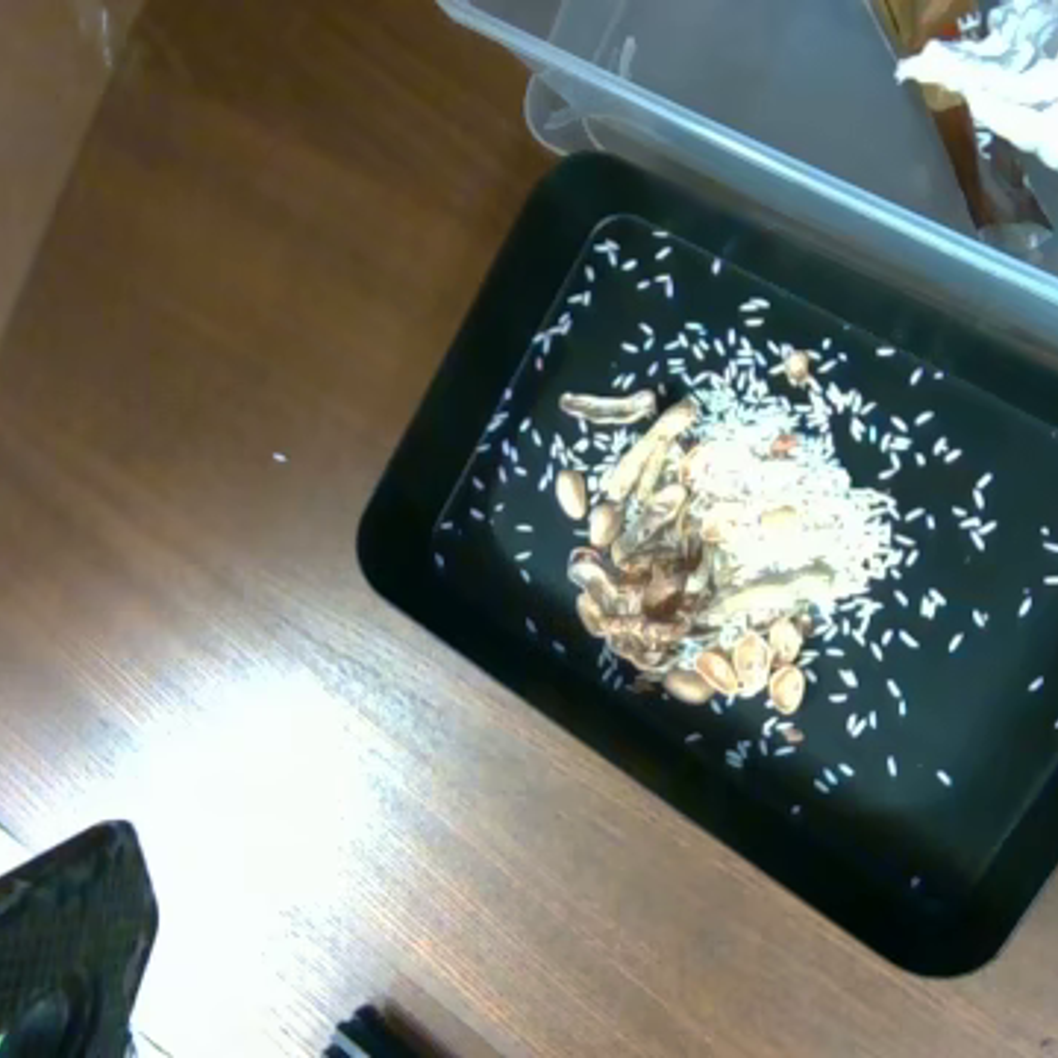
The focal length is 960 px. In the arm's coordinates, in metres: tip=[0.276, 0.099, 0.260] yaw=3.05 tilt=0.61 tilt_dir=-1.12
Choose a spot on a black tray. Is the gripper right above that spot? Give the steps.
Black tray: at (918, 850)
Going straight down, the gripper lands at: (867, 665)
Offset right in the picture ≈ 0.017 m
Offset up in the picture ≈ -0.066 m
Picture right, in the arm's axes = (cos(yaw), sin(yaw)) = (cos(3.05), sin(3.05)) = (-0.996, 0.091)
Picture up, in the arm's axes = (-sin(yaw), cos(yaw)) = (-0.091, -0.996)
Move = offset right · picture right + offset up · picture up = 0.017 · (-0.996, 0.091) + (-0.066) · (-0.091, -0.996) = (-0.011, 0.067) m
New position = tip + move = (0.276, 0.099) + (-0.011, 0.067) = (0.265, 0.166) m
Distance to move = √((-0.011)² + 0.067²) = 0.068 m
Lined up (within 0.02 m)? 0.068 ≥ 0.02, so no
